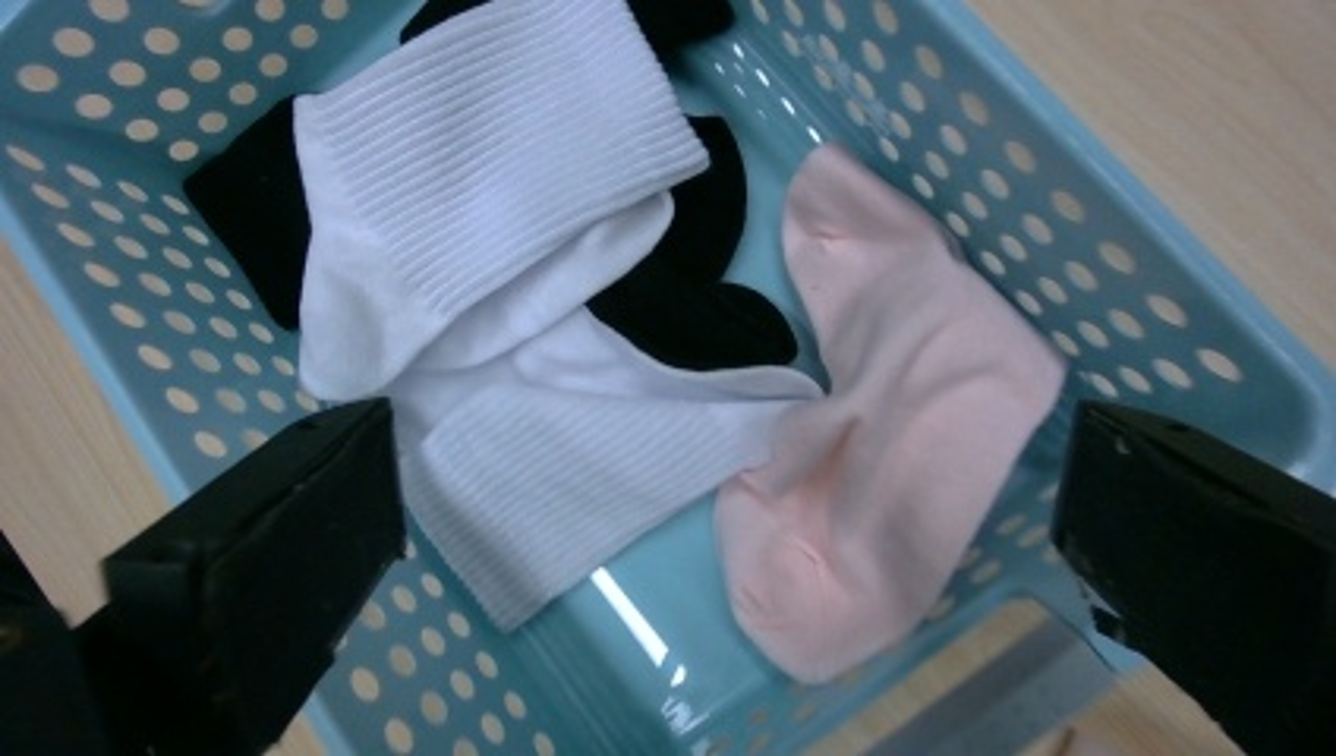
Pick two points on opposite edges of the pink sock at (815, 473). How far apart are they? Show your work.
True size ≈ 11.8 cm
Edges: (735, 610), (950, 247)
Size in pixels = sqrt((950 - 735)^2 + (610 - 247)^2) = 422 px
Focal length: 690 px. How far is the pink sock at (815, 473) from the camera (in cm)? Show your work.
Depth = focal length * true size / size in pixels = 690 * 11.8 / 422 = 19.3 cm
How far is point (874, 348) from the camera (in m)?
0.176
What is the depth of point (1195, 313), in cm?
13.8
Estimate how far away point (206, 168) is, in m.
0.250
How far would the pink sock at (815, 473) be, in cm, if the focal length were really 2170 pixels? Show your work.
Depth = focal length * true size / size in pixels = 2170 * 11.8 / 422 = 60.7 cm
